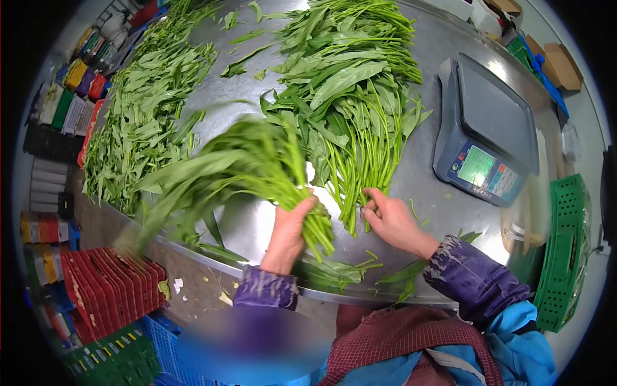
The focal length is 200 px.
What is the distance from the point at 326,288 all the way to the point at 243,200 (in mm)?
272

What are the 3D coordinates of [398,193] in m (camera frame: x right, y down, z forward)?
(0.185, -0.007, 0.411)

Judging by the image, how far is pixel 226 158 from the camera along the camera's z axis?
25.4 cm

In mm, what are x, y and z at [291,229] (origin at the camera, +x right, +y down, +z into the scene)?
(-35, 51, 306)

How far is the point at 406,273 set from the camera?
1.311ft

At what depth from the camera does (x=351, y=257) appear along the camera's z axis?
1.343ft

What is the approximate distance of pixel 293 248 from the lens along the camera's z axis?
0.31m

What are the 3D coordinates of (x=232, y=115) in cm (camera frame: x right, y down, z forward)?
(-20.9, -20.8, 44.5)

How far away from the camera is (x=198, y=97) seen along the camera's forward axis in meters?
0.46

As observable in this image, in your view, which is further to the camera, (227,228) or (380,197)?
(227,228)

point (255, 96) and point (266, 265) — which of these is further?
point (255, 96)

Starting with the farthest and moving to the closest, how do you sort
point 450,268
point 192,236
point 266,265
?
1. point 192,236
2. point 266,265
3. point 450,268

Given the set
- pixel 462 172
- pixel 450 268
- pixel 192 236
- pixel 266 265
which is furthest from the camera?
pixel 192 236

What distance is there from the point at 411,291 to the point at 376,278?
96 mm

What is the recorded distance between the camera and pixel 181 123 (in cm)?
45.3

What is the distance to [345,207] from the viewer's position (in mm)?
390

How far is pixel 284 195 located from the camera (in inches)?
12.85

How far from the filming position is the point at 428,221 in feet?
1.32

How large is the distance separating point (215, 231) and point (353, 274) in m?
0.33

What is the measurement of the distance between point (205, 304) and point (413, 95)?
162.6 centimetres

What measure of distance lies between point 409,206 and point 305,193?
0.24m

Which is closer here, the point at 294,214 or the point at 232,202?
the point at 294,214

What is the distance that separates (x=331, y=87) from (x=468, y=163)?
0.35 m
